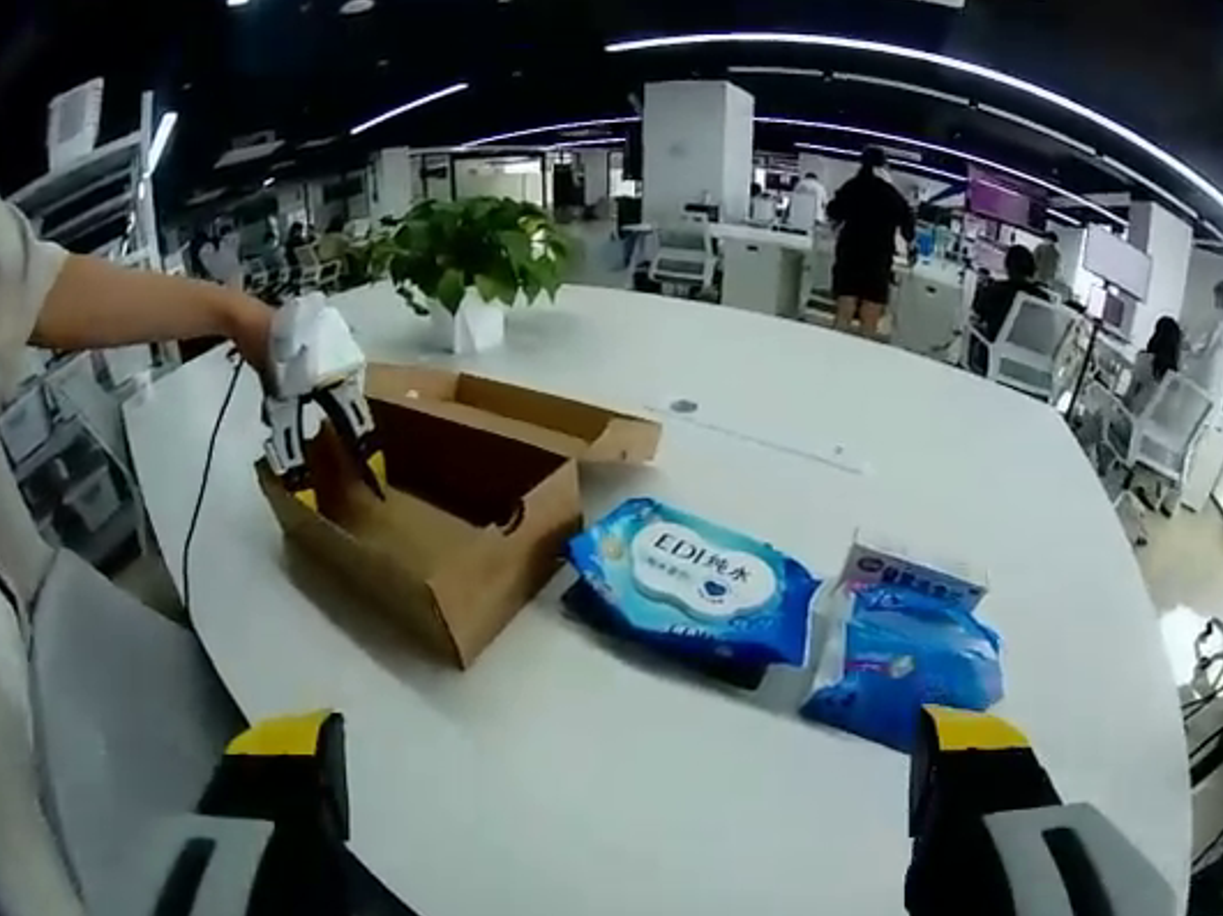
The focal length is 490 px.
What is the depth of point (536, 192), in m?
5.180
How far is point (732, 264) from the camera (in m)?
2.874
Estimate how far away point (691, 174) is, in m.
4.489
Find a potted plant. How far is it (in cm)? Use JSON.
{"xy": [464, 259], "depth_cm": 69.1}
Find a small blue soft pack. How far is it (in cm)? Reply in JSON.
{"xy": [700, 589], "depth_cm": 32.8}
